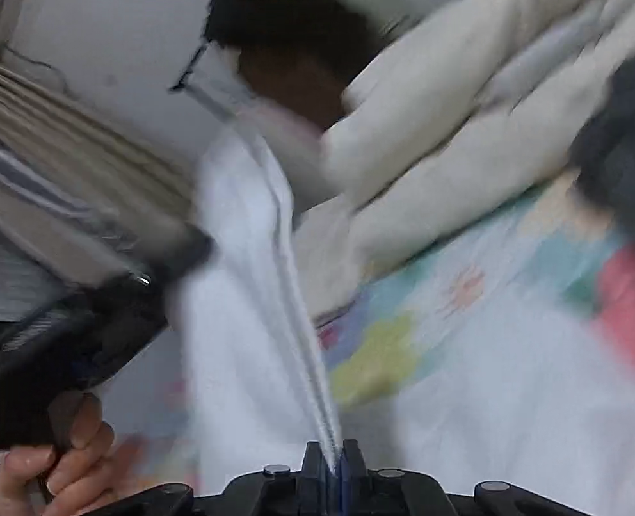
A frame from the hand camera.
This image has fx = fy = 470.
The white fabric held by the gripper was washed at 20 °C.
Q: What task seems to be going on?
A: White fabric is being held up and handled with grippers, perhaps to fold it.
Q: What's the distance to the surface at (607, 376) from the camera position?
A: 19.7 cm
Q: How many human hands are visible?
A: One
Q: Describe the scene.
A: A black gripper at the bottom holds up a piece of white fabric, while a hand on the left holds another black device. Behind them is a colourful flower-patterned cloth with thick cream bedding piled on it. Part of the picture is blurred.
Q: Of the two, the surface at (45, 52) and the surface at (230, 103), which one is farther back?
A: the surface at (45, 52)
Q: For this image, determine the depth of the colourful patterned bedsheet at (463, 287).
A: 38.5 cm
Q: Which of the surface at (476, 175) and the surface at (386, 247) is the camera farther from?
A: the surface at (386, 247)
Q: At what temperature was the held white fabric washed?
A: 20 °C
